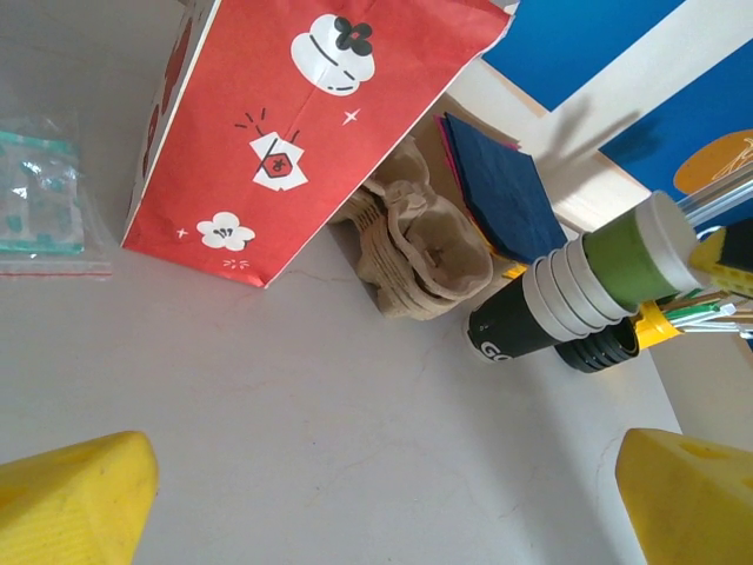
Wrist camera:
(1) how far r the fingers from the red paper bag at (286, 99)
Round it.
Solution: 0.20 m
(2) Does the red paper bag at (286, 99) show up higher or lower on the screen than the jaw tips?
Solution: higher
